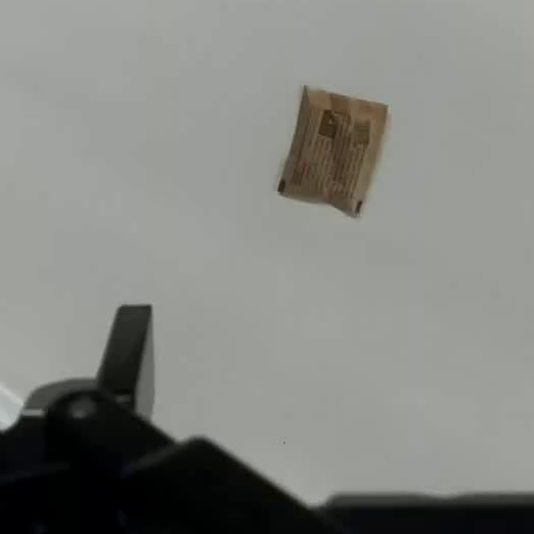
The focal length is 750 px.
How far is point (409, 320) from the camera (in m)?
0.433
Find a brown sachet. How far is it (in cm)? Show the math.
Location: (335, 152)
Edge pixels: (319, 203), (348, 96)
Apparent span = √((348 - 319)² + (203 - 96)²) = 111 px
Physical span ≈ 6.2 cm
Depth = focal length · physical span / apparent span = 750 · 6.2 / 111 = 41.9 cm
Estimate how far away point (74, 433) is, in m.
0.110
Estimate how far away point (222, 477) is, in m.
0.092
